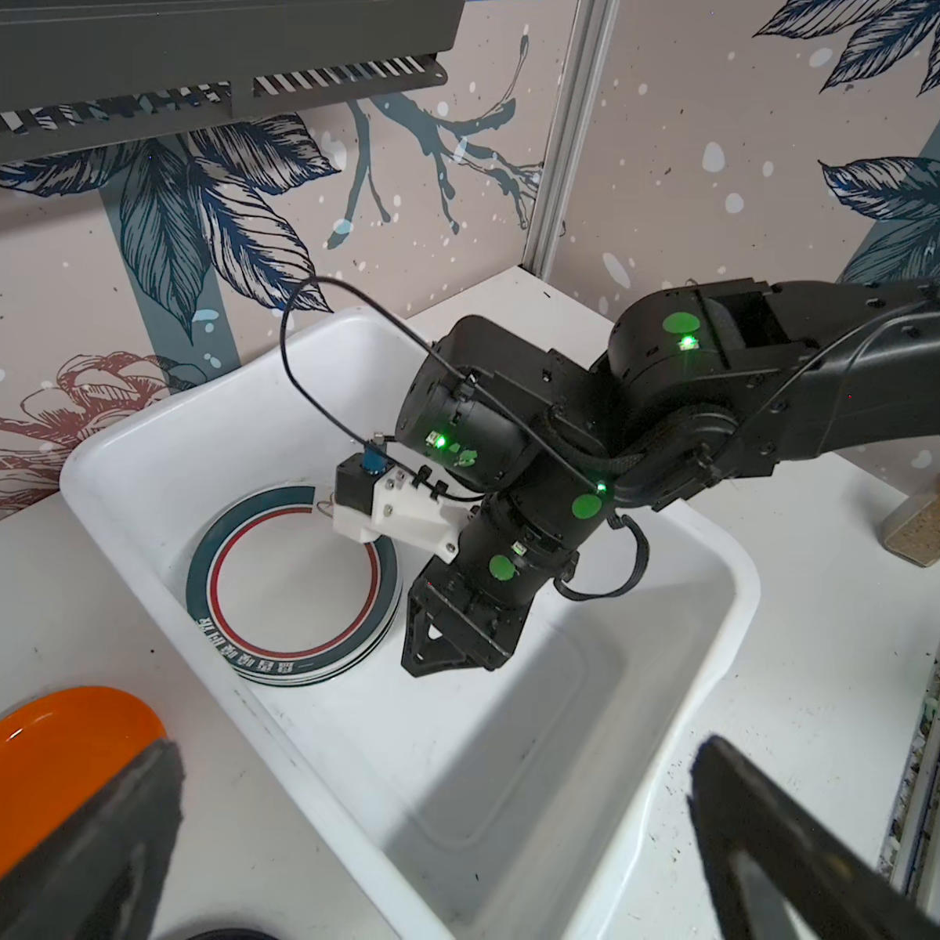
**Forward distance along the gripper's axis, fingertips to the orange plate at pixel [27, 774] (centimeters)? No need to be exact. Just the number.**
18

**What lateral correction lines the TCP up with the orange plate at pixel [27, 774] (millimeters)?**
281 to the left

